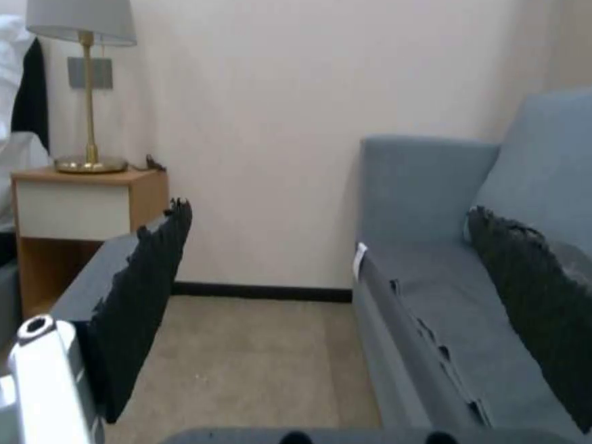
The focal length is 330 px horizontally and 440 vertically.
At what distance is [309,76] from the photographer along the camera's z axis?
1371 millimetres

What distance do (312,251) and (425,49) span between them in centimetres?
80.5

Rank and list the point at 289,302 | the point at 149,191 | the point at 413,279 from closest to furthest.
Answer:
the point at 413,279, the point at 149,191, the point at 289,302

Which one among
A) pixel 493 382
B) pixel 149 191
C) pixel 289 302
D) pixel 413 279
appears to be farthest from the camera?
pixel 289 302

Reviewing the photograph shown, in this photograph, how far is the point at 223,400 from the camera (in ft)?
3.16

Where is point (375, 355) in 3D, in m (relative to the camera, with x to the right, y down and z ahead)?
(0.221, 0.278, 0.911)

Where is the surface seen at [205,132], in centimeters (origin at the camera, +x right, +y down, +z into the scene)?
(-38.9, -28.9, 140.9)

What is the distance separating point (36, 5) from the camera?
3.377 feet

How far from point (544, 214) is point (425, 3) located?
0.81 metres

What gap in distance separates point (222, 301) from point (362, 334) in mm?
652

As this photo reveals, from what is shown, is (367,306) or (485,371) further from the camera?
(367,306)

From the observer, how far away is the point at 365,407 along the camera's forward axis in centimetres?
96.9

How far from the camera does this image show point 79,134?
4.589ft

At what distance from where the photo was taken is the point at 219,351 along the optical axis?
116.4cm

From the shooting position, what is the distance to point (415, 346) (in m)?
0.63

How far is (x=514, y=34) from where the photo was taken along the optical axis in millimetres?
1332

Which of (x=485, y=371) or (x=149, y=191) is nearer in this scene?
(x=485, y=371)

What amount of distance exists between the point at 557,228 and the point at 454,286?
27.8 cm

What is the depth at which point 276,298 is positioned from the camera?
1.52 m

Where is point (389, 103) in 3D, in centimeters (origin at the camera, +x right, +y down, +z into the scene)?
(39.7, -37.9, 138.6)

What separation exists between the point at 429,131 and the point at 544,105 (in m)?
0.42

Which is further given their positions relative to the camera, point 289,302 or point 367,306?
point 289,302

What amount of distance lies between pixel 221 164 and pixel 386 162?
2.277ft
